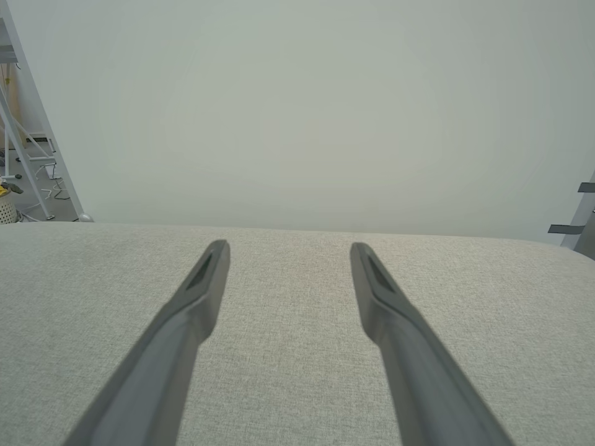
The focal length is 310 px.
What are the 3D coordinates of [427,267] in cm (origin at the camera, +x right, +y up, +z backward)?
(16.3, -5.7, -39.1)

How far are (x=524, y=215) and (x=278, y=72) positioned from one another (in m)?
0.571

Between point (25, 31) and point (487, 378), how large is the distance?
0.978 meters

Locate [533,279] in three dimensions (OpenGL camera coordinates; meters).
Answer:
(0.283, -0.068, -0.375)

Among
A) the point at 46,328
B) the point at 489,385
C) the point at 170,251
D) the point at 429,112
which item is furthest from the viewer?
the point at 429,112

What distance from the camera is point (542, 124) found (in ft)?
1.812

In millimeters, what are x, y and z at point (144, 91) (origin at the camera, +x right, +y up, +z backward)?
(-326, 280, -621)

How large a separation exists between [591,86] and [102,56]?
912 millimetres

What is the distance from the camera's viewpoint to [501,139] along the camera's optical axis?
1.882 ft

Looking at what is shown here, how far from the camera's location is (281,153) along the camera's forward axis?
0.646 m

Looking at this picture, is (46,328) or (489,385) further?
(46,328)

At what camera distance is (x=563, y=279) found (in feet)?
1.238

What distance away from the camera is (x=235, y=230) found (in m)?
0.492

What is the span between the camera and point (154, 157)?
0.696 m

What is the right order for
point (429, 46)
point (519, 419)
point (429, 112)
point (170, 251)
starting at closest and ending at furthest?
point (519, 419) → point (170, 251) → point (429, 46) → point (429, 112)

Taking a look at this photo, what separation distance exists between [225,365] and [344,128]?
1.597 feet

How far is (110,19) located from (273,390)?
0.714 m

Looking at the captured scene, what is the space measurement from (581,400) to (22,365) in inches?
18.75

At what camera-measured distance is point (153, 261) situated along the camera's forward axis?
39.5 centimetres

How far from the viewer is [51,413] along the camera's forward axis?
0.221 meters

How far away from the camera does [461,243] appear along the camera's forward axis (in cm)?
45.7

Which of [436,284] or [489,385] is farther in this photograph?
[436,284]
